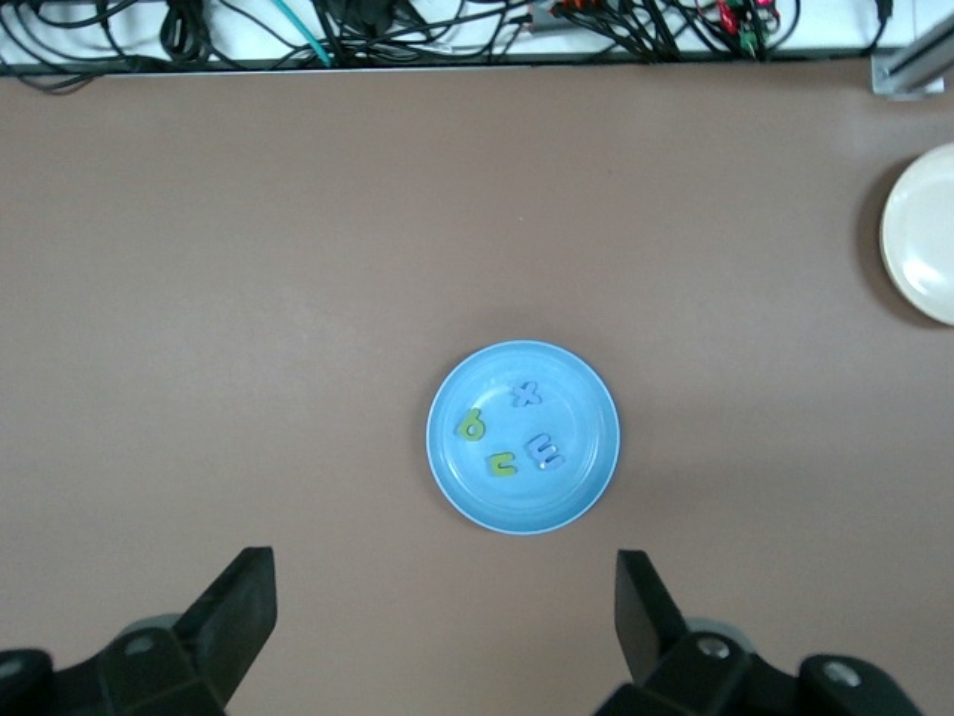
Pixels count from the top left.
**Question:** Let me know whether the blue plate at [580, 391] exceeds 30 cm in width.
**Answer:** No.

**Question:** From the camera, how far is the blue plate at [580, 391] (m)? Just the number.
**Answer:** 0.62

